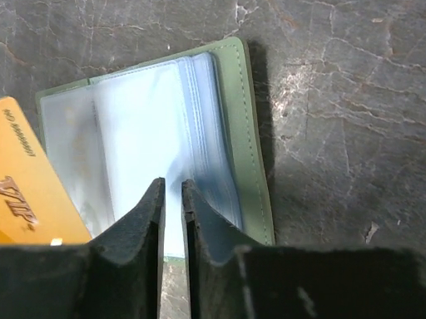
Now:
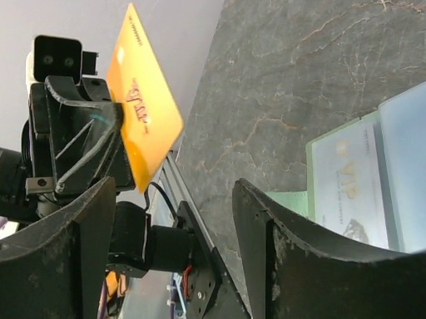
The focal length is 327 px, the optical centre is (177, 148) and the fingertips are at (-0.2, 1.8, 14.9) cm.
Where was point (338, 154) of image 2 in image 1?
[67, 122]
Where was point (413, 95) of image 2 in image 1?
[128, 82]
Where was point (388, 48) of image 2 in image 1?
out of view
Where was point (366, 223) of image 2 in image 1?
[98, 209]
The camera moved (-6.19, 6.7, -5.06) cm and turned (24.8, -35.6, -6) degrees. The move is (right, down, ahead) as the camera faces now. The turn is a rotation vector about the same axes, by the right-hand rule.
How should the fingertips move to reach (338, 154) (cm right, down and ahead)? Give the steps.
Match in image 1: (67, 122)
Lens distortion: small
Without the rotation = (67, 122) rotated by (-24.8, 35.6, 6) degrees = (275, 272)
Parallax in y = 272 - 154 = 118 px
Pixels from centre = 272 - 148 = 124 px
Depth = (focal length * move down - pixels from centre * move ahead) / parallax = (327 * 6.7 - 124 * (-5.06)) / 118 = (2190.9 - (-627.44)) / 118 = 2818.34 / 118 = 23.9 cm
Right of the camera = (x - centre x) * depth / focal length = (338 - 177) * 23.9 / 327 = 11.8 cm
Down from the camera = (y - centre y) * depth / focal length = (154 - 148) * 23.9 / 327 = 0.4 cm
Offset = (right, down, depth) - fingertips = (11.8, 0.4, 23.9) - (-0.2, 1.8, 14.9) = (12.0, -1.4, 9.0) cm
Between the fingers? no
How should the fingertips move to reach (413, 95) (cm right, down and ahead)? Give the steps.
Match in image 1: (128, 82)
Lens distortion: small
Without the rotation = (128, 82) rotated by (-24.8, 35.6, 6) degrees = (348, 238)
Parallax in y = 238 - 95 = 143 px
Pixels from centre = 238 - 148 = 90 px
Depth = (focal length * move down - pixels from centre * move ahead) / parallax = (327 * 6.7 - 90 * (-5.06)) / 143 = (2190.9 - (-455.4)) / 143 = 2646.3 / 143 = 18.5 cm
Right of the camera: about 13.6 cm
Down from the camera: about -3.1 cm
Offset = (right, down, depth) - fingertips = (13.6, -3.1, 18.5) - (-0.2, 1.8, 14.9) = (13.8, -4.9, 3.6) cm
Between the fingers? no
